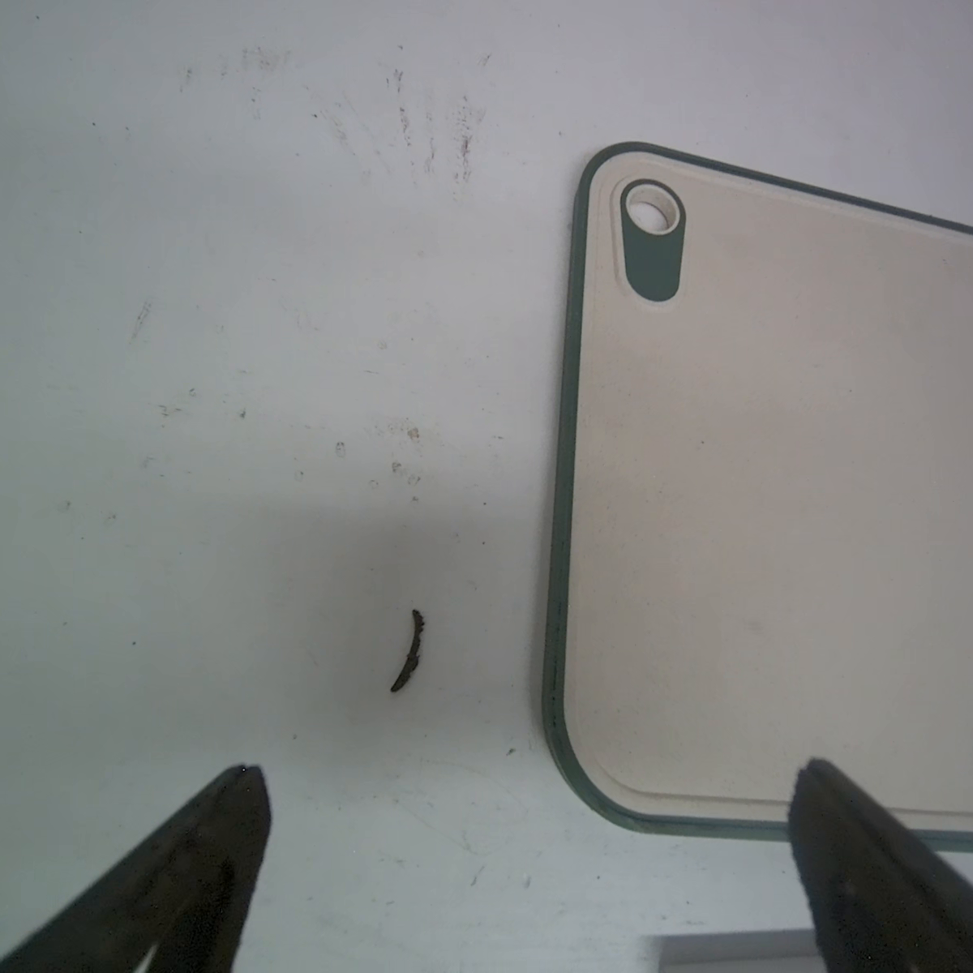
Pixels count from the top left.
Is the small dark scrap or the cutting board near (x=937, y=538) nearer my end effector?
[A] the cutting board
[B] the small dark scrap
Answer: B
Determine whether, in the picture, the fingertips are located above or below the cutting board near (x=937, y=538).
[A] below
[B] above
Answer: A
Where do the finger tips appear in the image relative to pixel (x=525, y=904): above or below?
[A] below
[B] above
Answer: B
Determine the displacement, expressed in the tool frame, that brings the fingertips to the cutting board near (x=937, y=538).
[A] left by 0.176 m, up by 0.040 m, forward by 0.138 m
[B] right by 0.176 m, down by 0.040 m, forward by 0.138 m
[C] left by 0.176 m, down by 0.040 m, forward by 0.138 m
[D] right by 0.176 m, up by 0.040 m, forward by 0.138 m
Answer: B
